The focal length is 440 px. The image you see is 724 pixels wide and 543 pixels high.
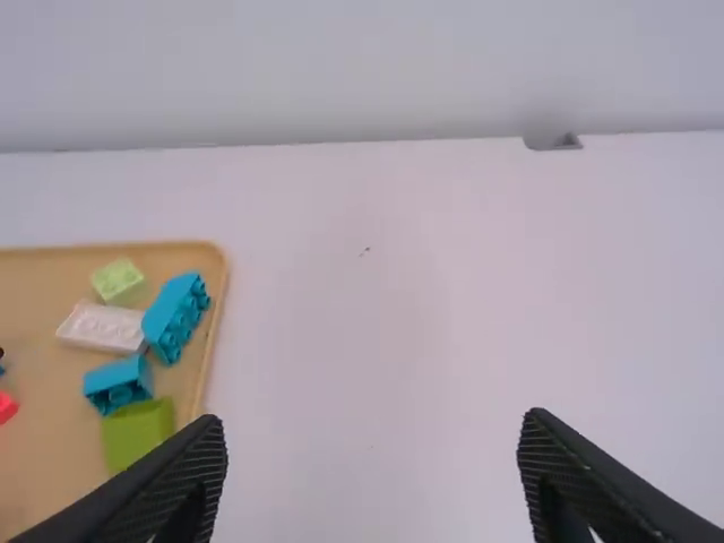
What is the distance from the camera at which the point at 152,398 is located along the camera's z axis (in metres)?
0.29

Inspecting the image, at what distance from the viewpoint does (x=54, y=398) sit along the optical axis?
0.29 m

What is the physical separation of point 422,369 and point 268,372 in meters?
0.11

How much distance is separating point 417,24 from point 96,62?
33.7 centimetres

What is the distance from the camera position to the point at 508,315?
34.6 centimetres

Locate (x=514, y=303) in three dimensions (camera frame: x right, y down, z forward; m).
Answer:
(0.114, 0.022, 0.354)

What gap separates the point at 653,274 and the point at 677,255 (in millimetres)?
39

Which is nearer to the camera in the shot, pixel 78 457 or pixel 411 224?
pixel 78 457

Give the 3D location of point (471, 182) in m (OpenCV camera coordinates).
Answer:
(0.104, -0.098, 0.463)

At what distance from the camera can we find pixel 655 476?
264mm

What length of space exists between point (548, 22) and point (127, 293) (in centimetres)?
48.3

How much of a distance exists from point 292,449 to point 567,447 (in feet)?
0.76

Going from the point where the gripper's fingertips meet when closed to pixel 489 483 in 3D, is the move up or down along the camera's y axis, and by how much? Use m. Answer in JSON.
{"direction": "down", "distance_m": 0.089}

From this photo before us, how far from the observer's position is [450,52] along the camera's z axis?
47.6 centimetres

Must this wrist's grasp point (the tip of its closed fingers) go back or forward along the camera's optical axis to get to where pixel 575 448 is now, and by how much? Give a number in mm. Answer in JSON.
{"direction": "back", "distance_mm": 22}

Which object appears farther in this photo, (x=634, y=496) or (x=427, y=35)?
(x=427, y=35)

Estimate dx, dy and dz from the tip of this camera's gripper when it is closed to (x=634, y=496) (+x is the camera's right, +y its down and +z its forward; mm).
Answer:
(35, -5, -36)

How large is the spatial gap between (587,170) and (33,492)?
21.44 inches

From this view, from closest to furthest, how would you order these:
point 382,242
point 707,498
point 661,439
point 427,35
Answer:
point 707,498 → point 661,439 → point 382,242 → point 427,35

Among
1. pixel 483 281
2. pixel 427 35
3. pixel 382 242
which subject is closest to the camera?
pixel 483 281

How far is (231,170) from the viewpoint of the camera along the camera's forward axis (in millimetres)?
478

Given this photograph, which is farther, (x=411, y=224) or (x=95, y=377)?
(x=411, y=224)

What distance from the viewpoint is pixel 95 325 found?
31.6 centimetres

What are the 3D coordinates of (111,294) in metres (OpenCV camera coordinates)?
(-0.196, 0.014, 0.330)

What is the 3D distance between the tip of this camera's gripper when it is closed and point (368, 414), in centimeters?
20.4

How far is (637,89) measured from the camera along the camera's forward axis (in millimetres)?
520

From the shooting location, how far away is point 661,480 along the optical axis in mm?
263
